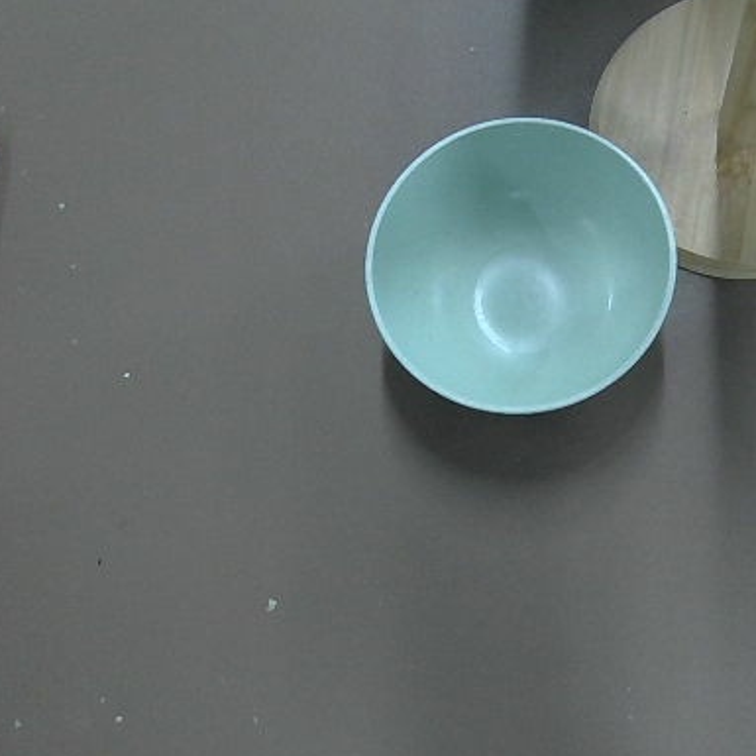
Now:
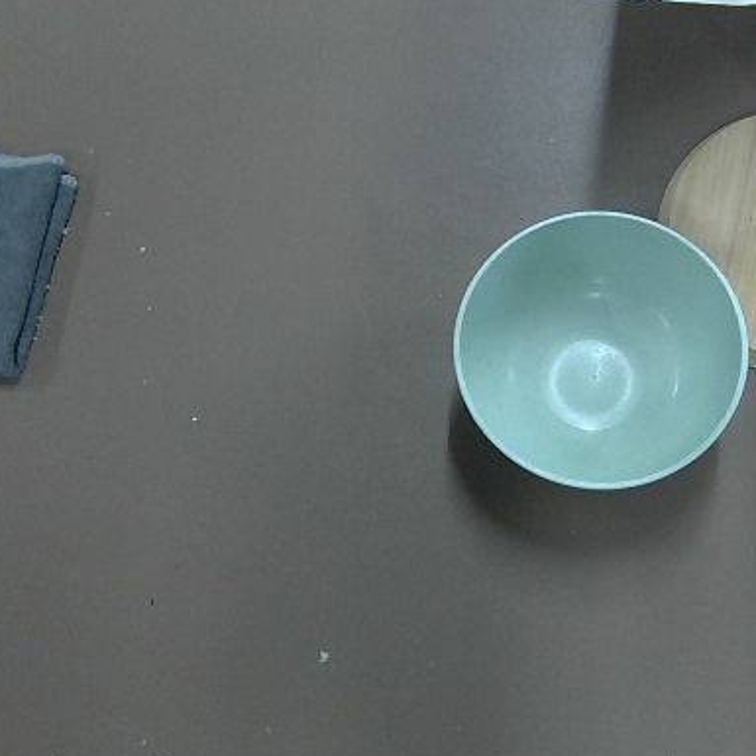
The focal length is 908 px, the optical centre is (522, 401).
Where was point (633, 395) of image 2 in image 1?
[566, 312]
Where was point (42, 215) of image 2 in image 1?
out of view
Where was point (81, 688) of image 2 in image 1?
[38, 651]
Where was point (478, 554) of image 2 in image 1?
[420, 490]
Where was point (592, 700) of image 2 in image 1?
[545, 629]
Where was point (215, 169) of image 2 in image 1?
[127, 116]
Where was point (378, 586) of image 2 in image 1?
[321, 529]
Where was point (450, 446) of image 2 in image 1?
[385, 381]
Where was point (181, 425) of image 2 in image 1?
[114, 382]
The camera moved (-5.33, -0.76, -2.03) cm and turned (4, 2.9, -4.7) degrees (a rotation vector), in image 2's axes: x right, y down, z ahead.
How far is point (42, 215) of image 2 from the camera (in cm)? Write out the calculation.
Match in image 1: out of view, so can't triangulate
Depth: about 49.1 cm
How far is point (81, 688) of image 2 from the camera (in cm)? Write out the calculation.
Match in image 1: (38, 651)
Lens distortion: small
Without the rotation = (38, 651) rotated by (-4, -2.9, 4.7) degrees = (-56, 684)
Parallax in x = -56 - 81 = -137 px
Pixels from centre = -56 - 522 = -578 px
Depth = (focal length * move right - pixels from centre * move ahead) / parallax = (908 * (-5.33) - (-578) * (-2.03)) / (-137) = (-4839.64 - 1173.34) / (-137) = -6012.98 / (-137) = 43.9 cm
